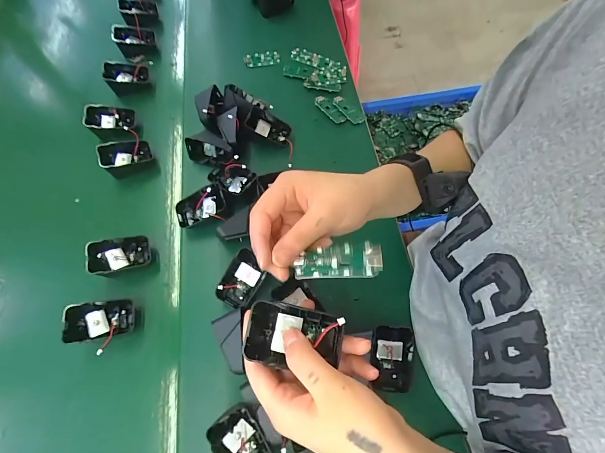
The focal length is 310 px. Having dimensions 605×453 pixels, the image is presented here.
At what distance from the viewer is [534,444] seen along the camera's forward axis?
0.649 ft

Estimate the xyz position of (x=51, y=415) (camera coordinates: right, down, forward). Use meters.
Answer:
(-0.287, 0.217, 0.355)

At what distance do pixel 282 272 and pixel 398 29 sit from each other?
2147mm

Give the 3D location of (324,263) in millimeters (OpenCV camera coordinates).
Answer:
(17, 28, 235)

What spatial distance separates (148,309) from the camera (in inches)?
16.34

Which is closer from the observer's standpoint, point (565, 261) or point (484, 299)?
point (565, 261)

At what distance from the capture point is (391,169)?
31.1 cm

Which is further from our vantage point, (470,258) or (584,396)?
(470,258)

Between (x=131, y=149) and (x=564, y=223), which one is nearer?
(x=564, y=223)

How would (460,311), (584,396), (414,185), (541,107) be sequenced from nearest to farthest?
(584,396)
(541,107)
(460,311)
(414,185)

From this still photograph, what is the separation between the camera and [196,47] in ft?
1.91

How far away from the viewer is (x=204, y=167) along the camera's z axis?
46.8cm

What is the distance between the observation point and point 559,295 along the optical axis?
7.40 inches

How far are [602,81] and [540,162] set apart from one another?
2.03 inches

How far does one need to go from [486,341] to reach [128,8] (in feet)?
2.58

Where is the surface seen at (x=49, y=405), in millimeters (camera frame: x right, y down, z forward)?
(-293, 208, 360)

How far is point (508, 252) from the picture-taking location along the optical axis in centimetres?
21.5

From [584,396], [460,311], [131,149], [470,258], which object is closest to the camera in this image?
[584,396]

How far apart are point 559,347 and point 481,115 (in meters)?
0.23

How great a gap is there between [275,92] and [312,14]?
0.32 meters

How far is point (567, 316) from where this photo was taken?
182 millimetres

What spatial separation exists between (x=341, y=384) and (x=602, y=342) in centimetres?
14.4

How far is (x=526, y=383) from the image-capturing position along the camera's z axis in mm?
197
